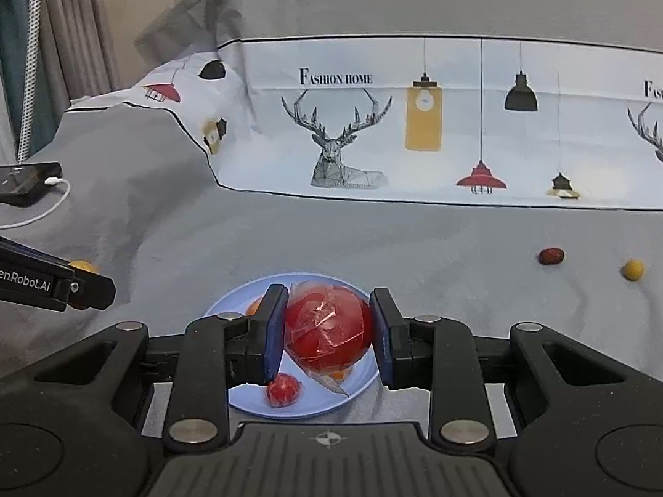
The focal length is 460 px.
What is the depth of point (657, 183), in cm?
64.3
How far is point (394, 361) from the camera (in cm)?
9.5
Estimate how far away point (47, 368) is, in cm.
7.0
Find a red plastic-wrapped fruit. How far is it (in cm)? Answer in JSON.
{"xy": [328, 328], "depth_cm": 12.1}
